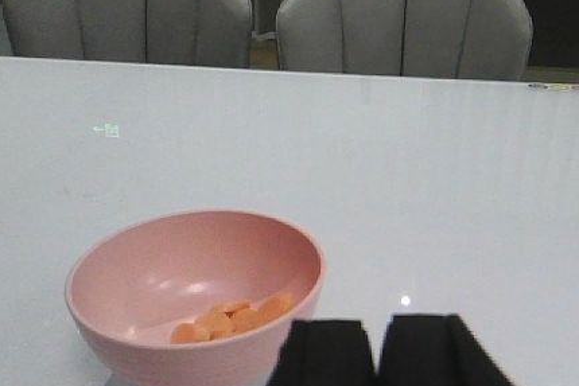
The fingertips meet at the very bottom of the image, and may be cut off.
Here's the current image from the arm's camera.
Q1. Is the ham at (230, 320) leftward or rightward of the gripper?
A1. Left

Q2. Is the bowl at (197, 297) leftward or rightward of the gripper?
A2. Left

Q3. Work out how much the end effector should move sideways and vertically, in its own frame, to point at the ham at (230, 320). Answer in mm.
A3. Left: 78 mm; down: 132 mm

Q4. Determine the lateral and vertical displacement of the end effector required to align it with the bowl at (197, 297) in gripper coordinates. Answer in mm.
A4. Left: 99 mm; down: 123 mm

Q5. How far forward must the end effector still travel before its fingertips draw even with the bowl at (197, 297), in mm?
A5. 237 mm

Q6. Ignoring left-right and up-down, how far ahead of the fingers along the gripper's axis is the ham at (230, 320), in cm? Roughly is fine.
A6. 23 cm

